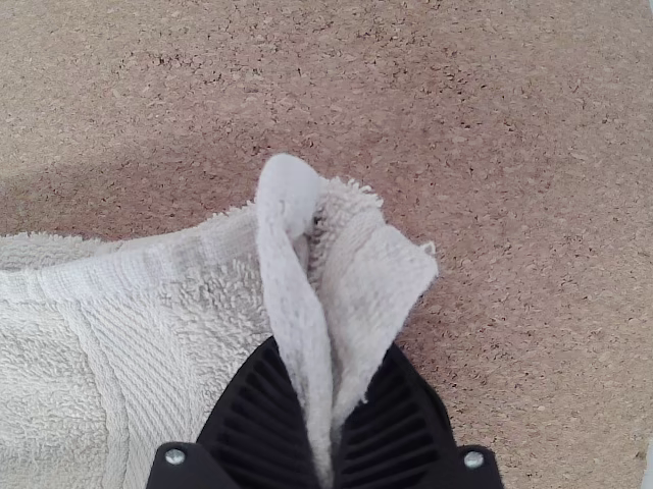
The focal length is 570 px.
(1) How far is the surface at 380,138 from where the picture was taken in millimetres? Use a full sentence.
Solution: The distance from the camera to the surface at 380,138 is 124 millimeters.
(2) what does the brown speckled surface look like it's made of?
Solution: Cork, by the look of it
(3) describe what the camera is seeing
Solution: A black ribbed gripper is pinching the corner of a pale terry cloth over a brown speckled surface.
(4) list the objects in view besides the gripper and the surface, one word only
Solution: Towel
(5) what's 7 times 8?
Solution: It's 56
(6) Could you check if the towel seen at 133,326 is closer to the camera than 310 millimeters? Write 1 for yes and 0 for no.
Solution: 1
